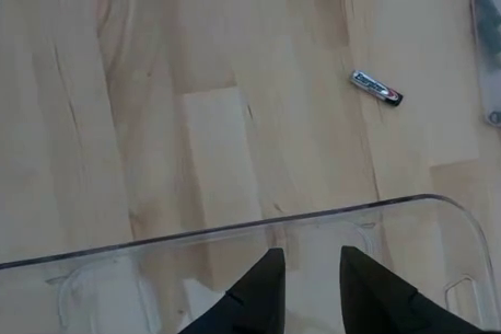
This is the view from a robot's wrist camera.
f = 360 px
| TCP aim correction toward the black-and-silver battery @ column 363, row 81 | right 0.059 m / up 0.044 m |
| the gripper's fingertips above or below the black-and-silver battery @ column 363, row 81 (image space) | below |
